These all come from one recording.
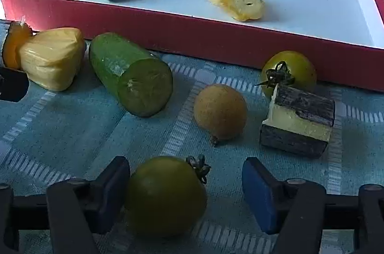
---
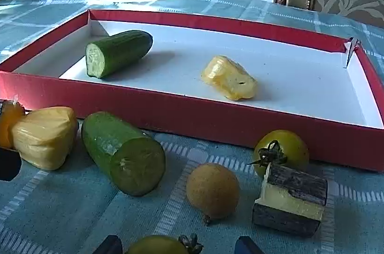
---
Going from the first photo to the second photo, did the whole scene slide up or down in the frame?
Down
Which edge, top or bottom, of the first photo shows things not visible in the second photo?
Bottom
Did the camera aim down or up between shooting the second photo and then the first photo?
Down
